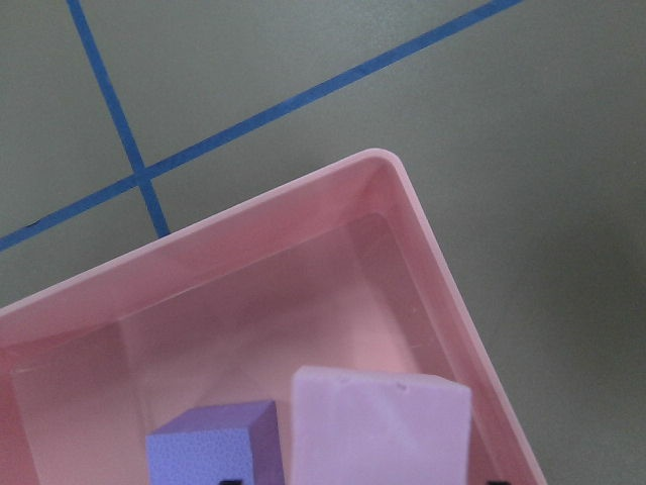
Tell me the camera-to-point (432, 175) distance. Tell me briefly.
I'd estimate 0.324 m.
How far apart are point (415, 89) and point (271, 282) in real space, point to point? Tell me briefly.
About 0.172 m, straight-line.
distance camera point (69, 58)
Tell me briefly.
0.376 m or so.
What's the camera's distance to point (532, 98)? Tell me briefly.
Looks like 0.321 m.
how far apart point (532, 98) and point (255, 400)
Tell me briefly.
approx 0.282 m
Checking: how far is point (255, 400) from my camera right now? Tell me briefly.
Close to 0.318 m.
